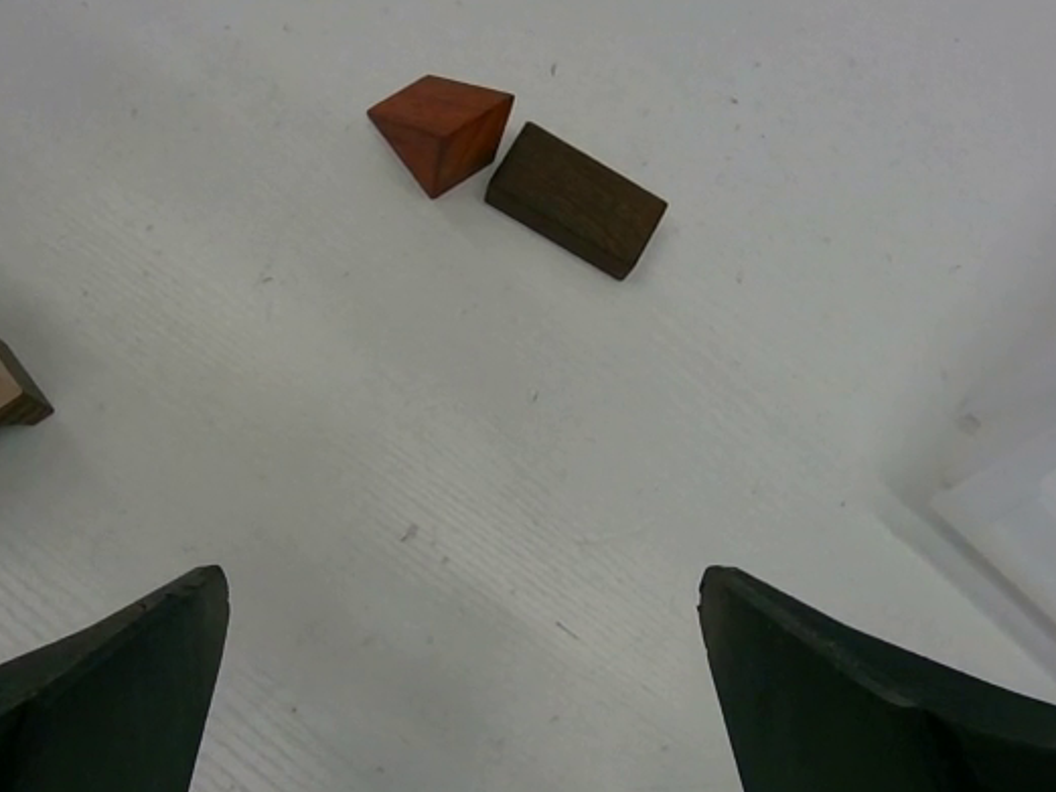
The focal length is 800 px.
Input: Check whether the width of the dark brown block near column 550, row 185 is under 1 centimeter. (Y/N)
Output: N.
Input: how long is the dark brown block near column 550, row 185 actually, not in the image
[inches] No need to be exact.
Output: 2 inches.
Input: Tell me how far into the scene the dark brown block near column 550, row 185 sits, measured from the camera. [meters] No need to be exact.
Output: 0.28 meters.
